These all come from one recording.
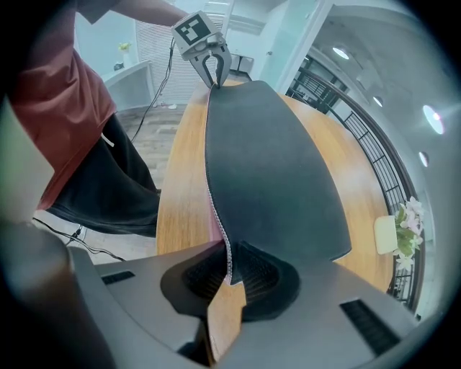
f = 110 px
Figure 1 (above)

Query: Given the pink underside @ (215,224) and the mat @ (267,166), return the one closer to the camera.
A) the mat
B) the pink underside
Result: B)
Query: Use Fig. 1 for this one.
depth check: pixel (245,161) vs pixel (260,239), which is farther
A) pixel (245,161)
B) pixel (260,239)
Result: A)
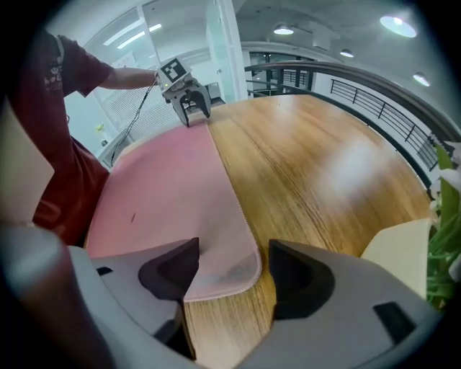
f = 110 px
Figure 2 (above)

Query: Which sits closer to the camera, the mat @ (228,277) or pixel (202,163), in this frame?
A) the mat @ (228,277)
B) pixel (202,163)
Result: A)
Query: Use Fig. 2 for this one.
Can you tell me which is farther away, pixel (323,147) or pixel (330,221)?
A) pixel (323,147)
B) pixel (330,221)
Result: A)
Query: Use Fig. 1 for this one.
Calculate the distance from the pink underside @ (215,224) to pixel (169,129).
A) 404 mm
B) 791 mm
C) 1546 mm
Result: C)
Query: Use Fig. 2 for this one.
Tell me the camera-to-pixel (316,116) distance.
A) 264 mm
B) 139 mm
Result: A)
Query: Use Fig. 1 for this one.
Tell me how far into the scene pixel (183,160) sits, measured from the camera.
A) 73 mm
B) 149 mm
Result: B)
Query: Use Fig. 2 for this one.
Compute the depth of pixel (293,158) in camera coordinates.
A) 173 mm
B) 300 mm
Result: A)
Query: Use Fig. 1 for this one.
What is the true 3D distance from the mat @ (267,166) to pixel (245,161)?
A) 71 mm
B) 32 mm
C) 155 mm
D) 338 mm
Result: B)
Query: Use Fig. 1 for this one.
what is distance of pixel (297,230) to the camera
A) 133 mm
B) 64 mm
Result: A)
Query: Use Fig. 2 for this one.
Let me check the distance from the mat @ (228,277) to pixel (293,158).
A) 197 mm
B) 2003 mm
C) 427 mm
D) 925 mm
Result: A)
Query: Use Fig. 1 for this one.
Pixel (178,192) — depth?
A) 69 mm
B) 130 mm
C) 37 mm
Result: B)
